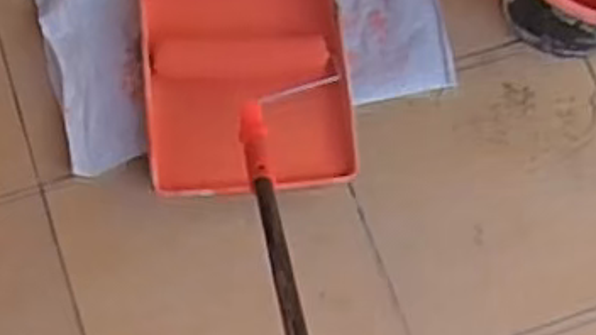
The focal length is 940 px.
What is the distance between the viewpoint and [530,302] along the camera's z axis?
126.0 cm

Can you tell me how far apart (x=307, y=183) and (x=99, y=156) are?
0.939 feet

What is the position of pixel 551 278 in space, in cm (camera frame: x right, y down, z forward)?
(33.8, 14.8, 127.6)

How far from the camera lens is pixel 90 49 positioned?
4.322 feet

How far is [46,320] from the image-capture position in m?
1.21

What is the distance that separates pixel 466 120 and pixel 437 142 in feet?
0.19

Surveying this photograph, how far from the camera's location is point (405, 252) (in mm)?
1265

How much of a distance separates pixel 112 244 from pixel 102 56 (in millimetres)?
267

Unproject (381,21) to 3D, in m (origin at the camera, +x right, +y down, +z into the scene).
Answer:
(0.120, -0.211, 1.376)

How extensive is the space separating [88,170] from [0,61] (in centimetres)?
21.2

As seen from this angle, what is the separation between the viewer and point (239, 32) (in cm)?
132.1

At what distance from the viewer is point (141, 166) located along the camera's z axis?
4.223ft

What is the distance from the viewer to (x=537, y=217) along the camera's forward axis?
1.31m

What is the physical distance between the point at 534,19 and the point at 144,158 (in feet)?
1.86

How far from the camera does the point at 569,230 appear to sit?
1.31 m

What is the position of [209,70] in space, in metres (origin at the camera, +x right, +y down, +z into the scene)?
(-0.124, -0.135, 1.311)

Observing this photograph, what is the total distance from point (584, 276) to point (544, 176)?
0.15 meters

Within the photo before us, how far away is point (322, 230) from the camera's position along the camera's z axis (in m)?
1.24
